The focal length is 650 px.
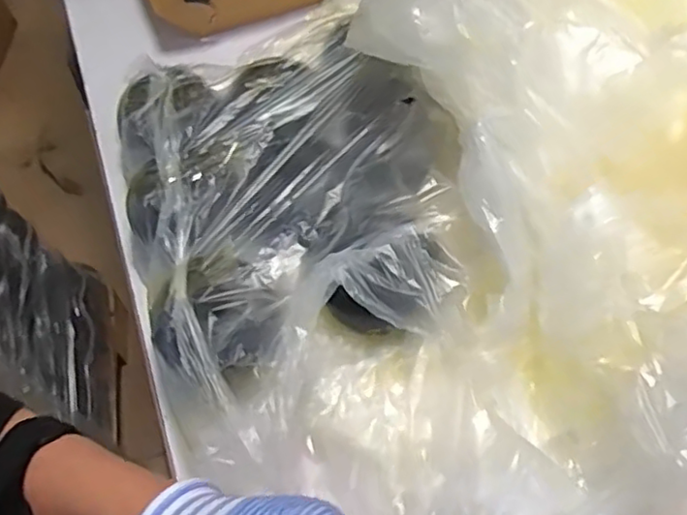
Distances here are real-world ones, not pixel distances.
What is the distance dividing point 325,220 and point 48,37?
61.28 inches

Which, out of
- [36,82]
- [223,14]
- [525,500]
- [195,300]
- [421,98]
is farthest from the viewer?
[36,82]

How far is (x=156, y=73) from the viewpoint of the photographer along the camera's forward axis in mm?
788

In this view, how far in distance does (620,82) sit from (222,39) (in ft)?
2.016

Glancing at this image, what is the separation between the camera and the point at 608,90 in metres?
0.507

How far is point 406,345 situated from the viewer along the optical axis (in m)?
0.650

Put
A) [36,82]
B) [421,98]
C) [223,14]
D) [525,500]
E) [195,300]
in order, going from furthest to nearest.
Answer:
[36,82], [223,14], [421,98], [195,300], [525,500]

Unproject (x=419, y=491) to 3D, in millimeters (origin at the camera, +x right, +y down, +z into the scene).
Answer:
(68, 211, 584)

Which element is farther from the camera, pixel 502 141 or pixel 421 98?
pixel 421 98

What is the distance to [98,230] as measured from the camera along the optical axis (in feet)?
5.677

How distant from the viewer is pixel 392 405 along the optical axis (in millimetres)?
611

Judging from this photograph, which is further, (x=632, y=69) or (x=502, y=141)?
(x=502, y=141)

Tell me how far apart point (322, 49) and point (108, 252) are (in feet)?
3.751

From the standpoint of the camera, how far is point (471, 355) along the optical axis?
613 millimetres

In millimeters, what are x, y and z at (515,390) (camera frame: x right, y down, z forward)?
(160, 124, 604)

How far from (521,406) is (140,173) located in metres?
0.469

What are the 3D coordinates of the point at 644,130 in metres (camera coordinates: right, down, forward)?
(0.241, -0.102, 0.522)

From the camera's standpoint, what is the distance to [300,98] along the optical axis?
758mm

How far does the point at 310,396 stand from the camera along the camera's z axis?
624 mm

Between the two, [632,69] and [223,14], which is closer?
[632,69]

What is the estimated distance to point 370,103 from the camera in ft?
2.396

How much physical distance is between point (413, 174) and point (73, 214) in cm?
132.4

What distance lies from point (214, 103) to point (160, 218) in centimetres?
16.4
